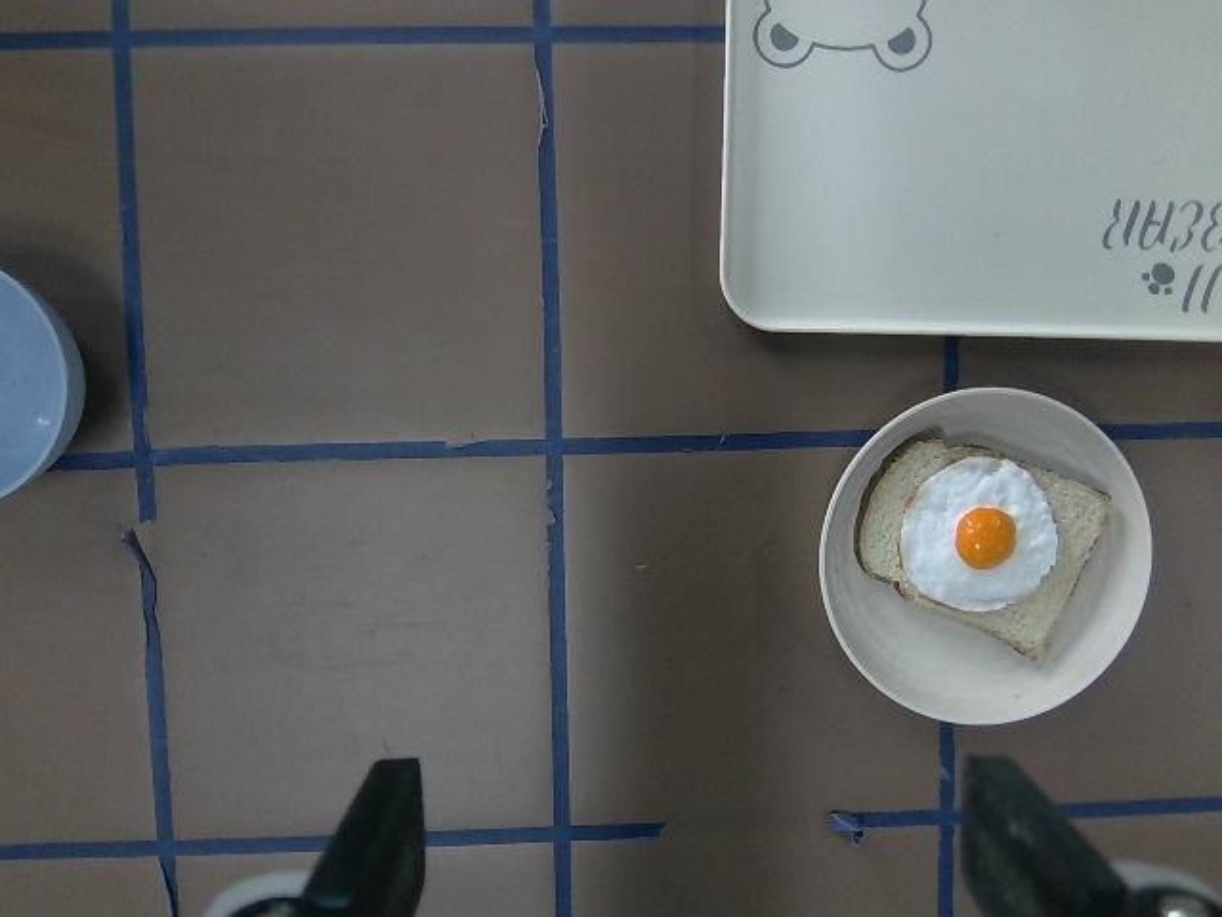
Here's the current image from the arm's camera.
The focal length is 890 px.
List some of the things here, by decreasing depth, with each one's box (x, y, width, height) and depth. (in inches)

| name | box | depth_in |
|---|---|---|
| white plate | [819, 388, 332, 336] | 21.1 |
| bread slice | [855, 437, 254, 224] | 20.8 |
| white tray | [722, 0, 500, 340] | 20.6 |
| fried egg | [899, 457, 159, 154] | 20.0 |
| light blue bowl | [0, 271, 86, 226] | 19.5 |

